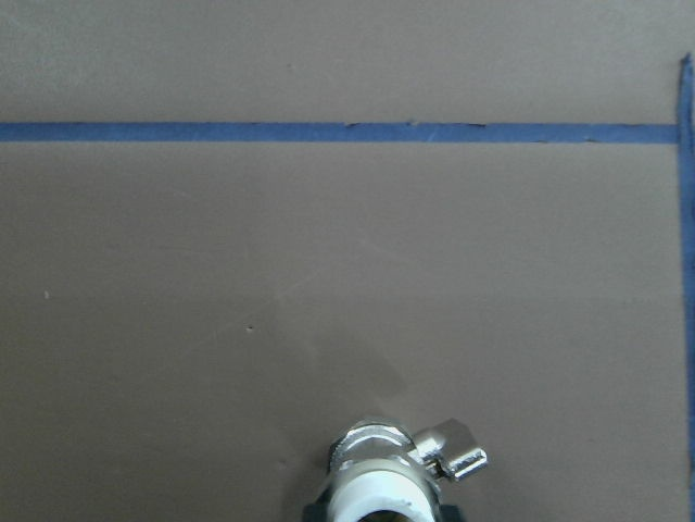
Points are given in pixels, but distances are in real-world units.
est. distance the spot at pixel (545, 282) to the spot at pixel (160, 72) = 218 millimetres
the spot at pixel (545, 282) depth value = 244 millimetres
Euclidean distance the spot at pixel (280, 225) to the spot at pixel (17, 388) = 150 millimetres
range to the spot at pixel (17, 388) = 243 millimetres
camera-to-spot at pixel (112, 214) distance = 250 millimetres
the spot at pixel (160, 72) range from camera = 255 millimetres
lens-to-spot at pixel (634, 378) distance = 240 millimetres
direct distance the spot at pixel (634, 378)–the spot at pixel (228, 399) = 194 millimetres
